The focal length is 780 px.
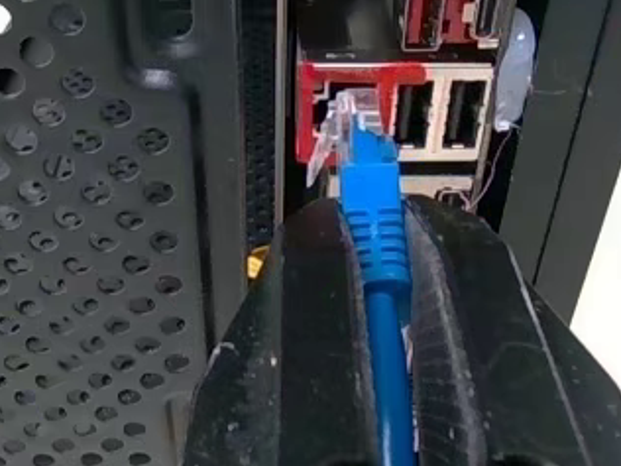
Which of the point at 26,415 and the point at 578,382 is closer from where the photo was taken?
the point at 578,382

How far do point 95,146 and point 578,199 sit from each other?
86mm

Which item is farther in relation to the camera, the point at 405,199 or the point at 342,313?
the point at 405,199

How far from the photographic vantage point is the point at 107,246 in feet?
0.410

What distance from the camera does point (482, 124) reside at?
117mm

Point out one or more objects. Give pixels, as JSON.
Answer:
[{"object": "thin blue ethernet cable", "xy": [374, 240]}]

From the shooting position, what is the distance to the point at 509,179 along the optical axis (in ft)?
0.448

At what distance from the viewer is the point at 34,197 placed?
11.8 centimetres

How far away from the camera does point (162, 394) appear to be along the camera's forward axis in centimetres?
14.8

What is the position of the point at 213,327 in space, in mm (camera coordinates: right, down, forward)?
(-17, 16, 139)

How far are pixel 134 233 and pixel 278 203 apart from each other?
0.096 ft

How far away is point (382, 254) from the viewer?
9.1 centimetres

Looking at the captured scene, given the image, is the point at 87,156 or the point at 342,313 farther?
the point at 87,156

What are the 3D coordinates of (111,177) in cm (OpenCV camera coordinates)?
(-3.0, -0.8, 11.5)

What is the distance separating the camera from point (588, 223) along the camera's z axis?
14.7 centimetres

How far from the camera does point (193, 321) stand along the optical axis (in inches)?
5.37

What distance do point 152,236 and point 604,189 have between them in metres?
0.081

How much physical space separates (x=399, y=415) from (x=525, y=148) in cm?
7.0
